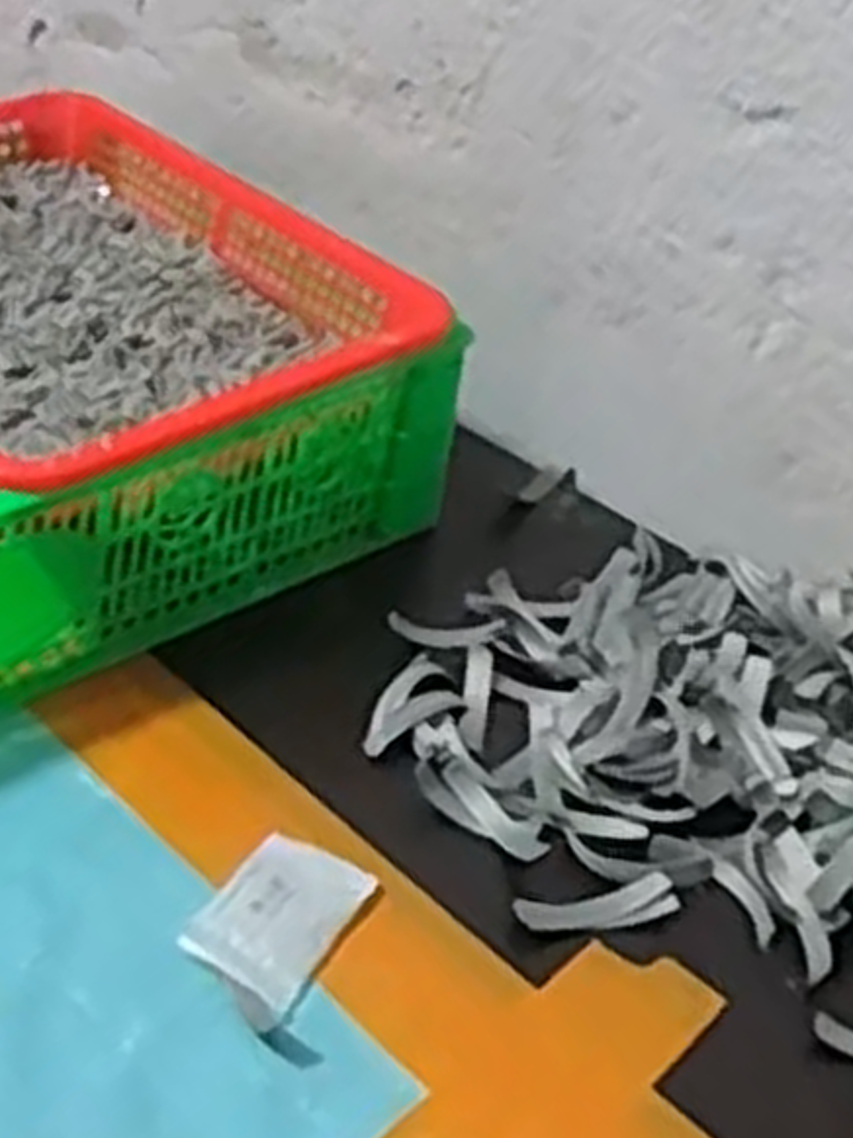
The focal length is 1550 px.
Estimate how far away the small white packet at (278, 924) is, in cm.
49.8
